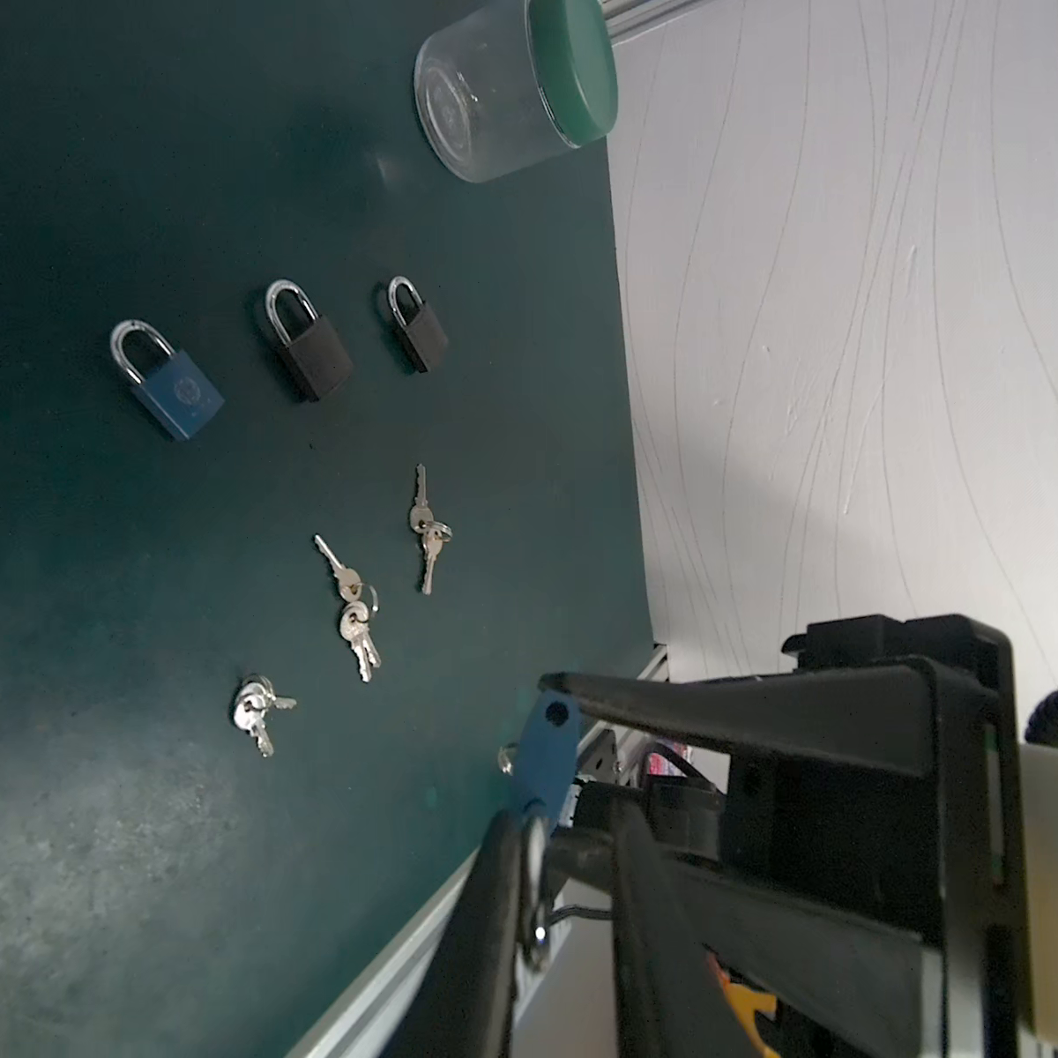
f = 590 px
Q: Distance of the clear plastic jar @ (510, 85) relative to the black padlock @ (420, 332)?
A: 5.7 in
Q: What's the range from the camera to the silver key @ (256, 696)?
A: 10.2 in
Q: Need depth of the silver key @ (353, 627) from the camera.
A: 12.2 in
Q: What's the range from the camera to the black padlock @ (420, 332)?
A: 14.1 in
